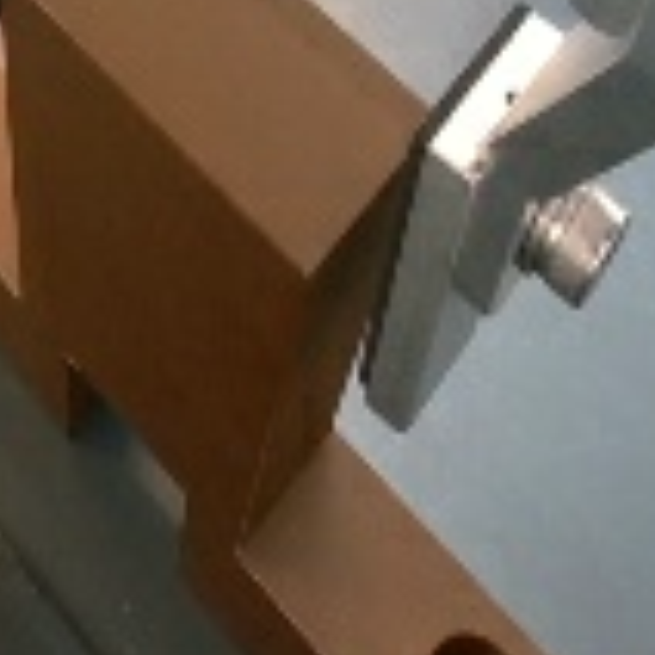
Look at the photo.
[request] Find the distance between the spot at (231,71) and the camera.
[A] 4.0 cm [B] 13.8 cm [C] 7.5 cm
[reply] B
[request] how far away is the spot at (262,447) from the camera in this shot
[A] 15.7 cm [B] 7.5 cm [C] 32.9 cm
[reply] A
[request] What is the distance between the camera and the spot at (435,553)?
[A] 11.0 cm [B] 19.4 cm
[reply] B
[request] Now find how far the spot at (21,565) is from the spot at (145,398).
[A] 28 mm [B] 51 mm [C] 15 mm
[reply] B
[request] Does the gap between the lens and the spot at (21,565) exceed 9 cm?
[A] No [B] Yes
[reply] B
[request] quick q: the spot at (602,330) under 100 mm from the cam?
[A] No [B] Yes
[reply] A
